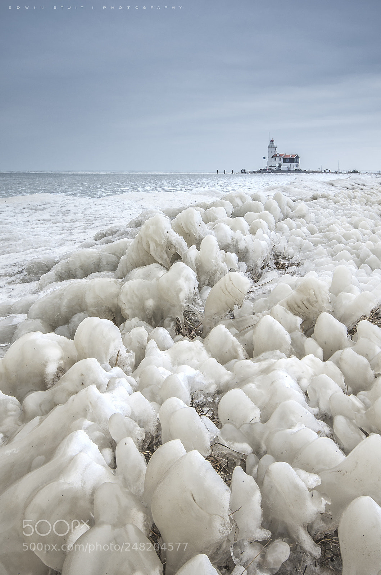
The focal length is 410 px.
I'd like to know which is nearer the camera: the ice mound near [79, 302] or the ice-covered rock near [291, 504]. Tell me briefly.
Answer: The ice-covered rock, by the look of it.
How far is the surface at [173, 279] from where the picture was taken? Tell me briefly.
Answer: Somewhere near 2.69 m.
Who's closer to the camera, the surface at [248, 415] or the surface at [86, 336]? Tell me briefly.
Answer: The surface at [248, 415] is closer to the camera.
